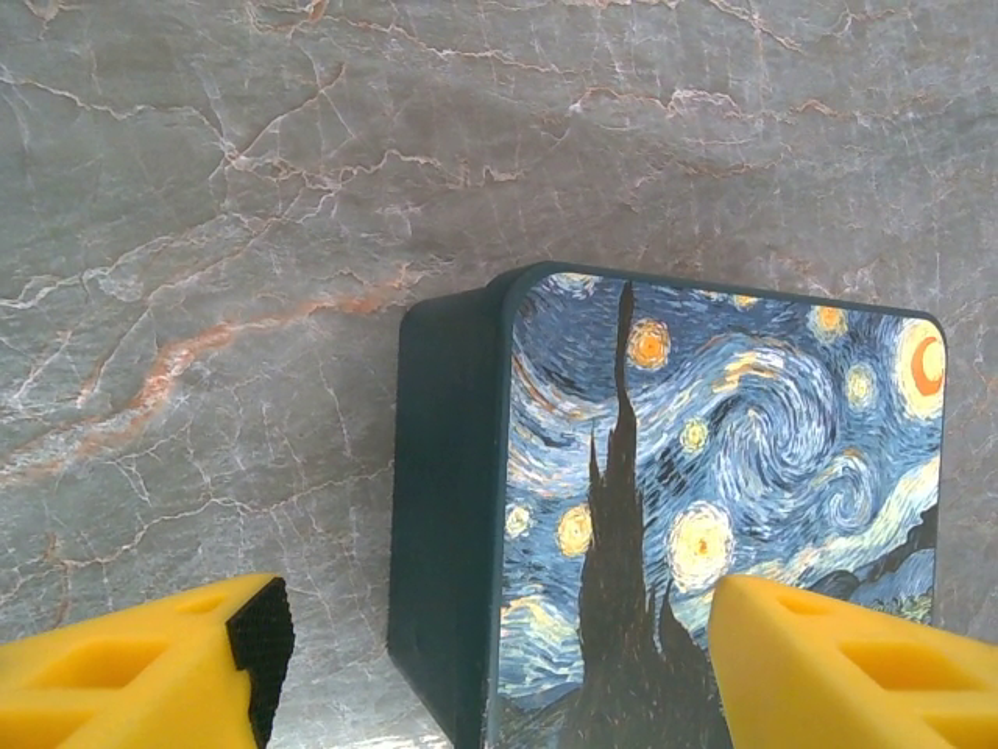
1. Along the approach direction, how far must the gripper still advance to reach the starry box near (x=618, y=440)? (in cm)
Approximately 5.4 cm
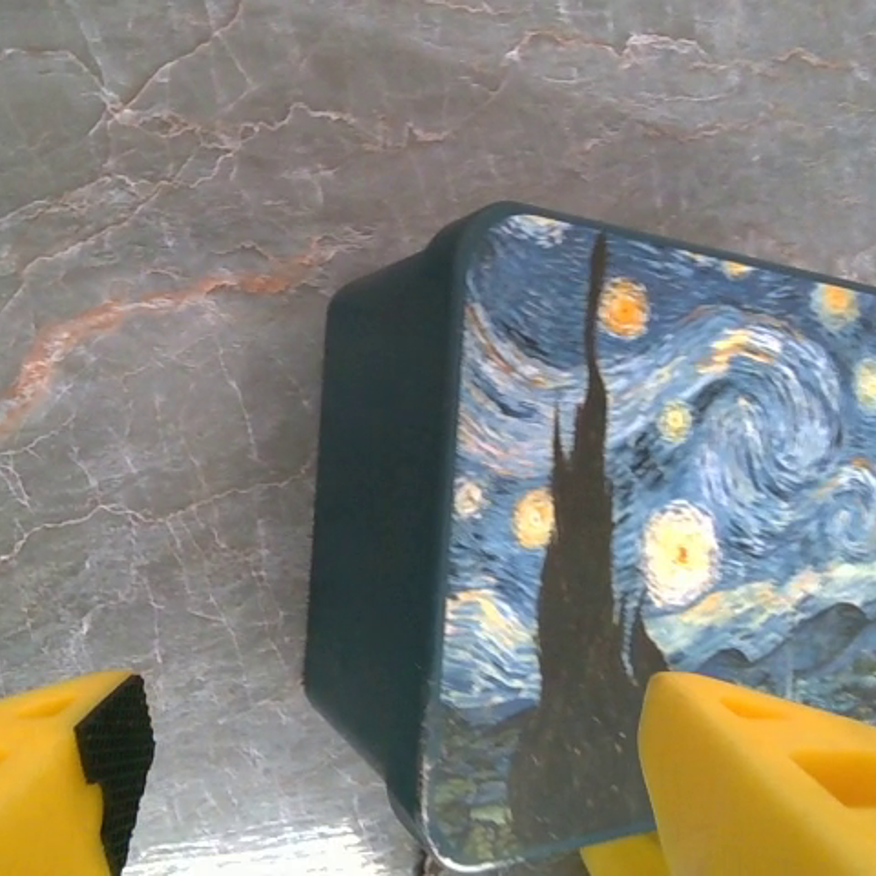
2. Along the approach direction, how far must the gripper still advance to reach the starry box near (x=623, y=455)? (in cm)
Approximately 6.3 cm
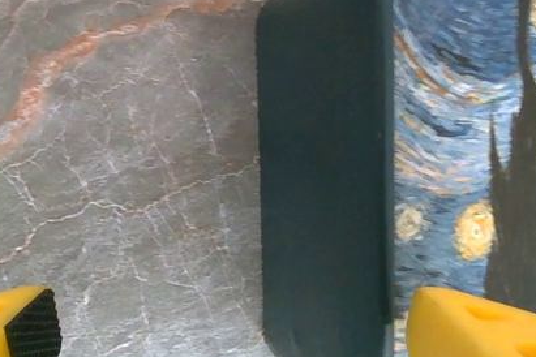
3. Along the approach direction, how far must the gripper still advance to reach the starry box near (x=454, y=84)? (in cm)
Approximately 2.1 cm
